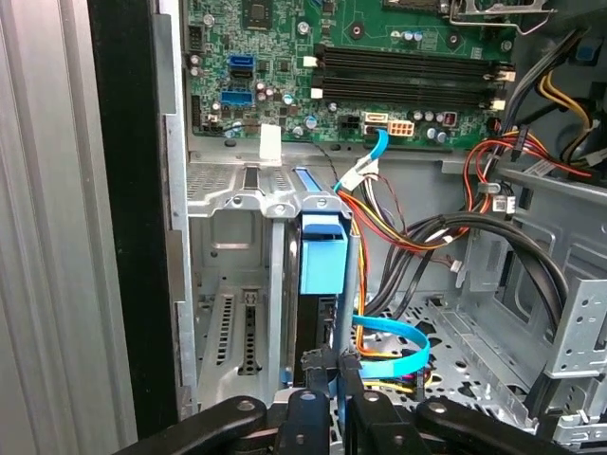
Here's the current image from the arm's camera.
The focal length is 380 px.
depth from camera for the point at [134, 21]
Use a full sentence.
From the lens, the point at [134, 21] is about 11.9 cm away.
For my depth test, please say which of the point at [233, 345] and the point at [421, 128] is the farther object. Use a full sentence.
Between the point at [233, 345] and the point at [421, 128], the object deeper in the scene is the point at [421, 128].
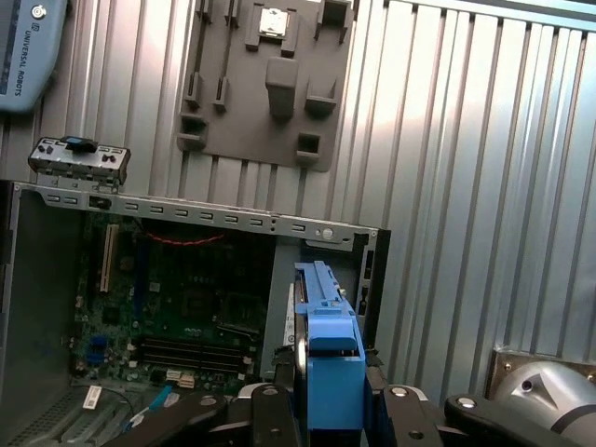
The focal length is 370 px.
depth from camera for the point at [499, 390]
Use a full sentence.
From the lens, the point at [499, 390] is about 50.7 cm away.
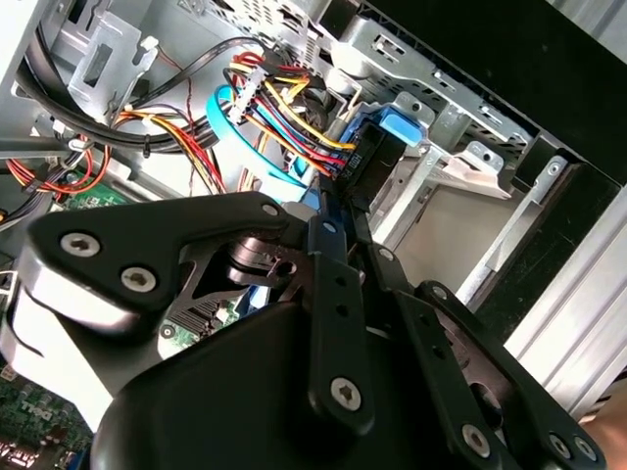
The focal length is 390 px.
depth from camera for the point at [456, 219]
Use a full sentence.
From the lens, the point at [456, 219] is about 23.5 cm away.
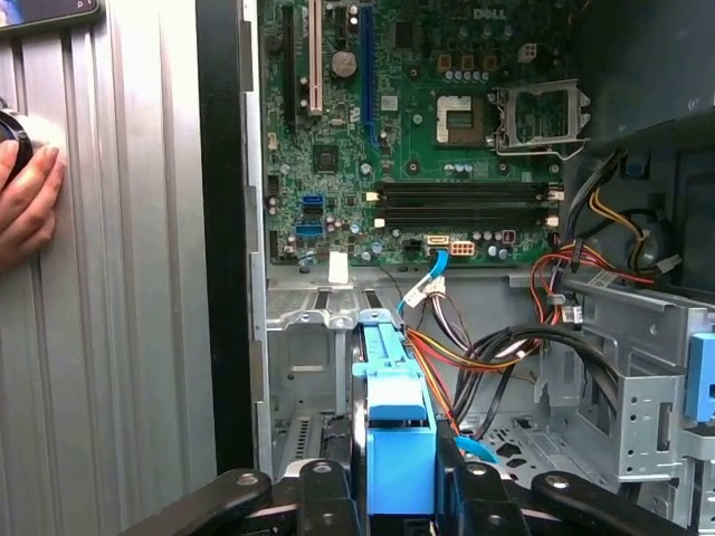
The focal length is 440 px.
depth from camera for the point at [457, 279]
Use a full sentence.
From the lens, the point at [457, 279] is about 38.8 cm away.
